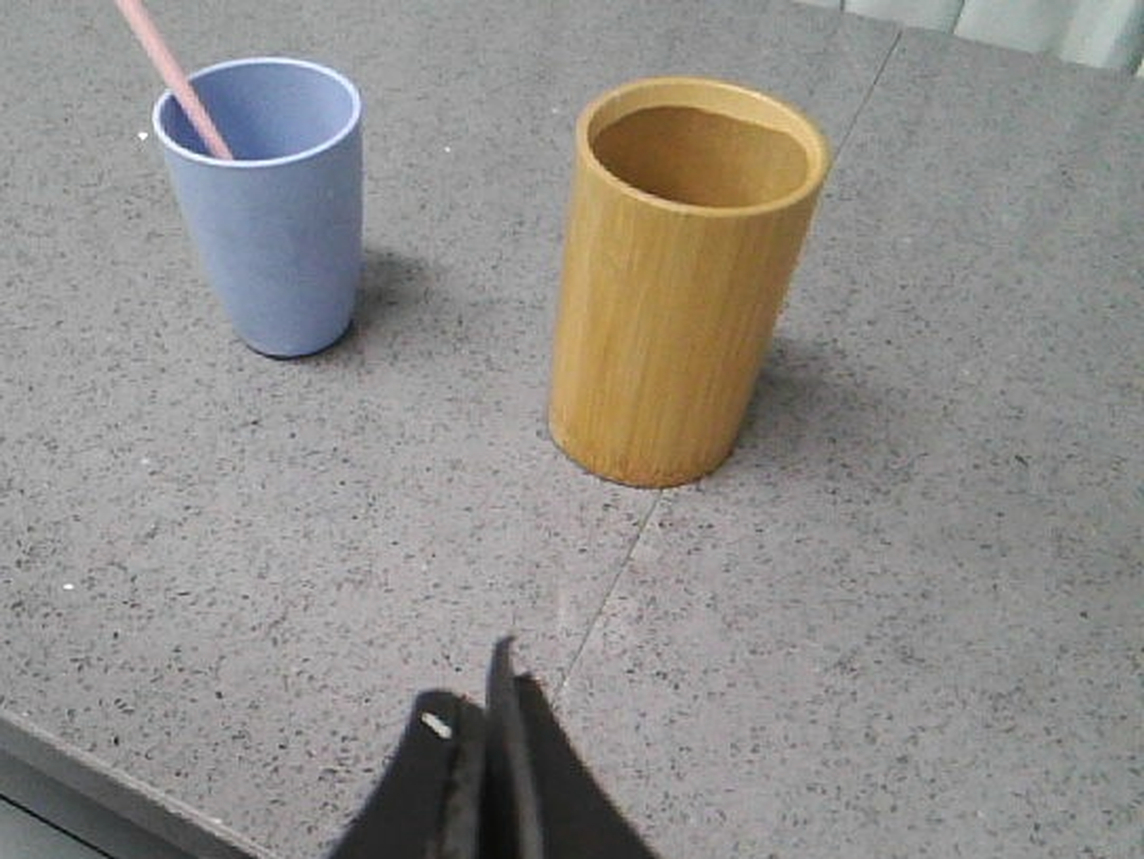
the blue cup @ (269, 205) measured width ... 3 inches
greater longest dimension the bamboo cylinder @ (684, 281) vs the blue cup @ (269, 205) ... the bamboo cylinder
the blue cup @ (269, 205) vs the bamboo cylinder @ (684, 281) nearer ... the bamboo cylinder
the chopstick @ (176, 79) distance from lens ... 16 inches
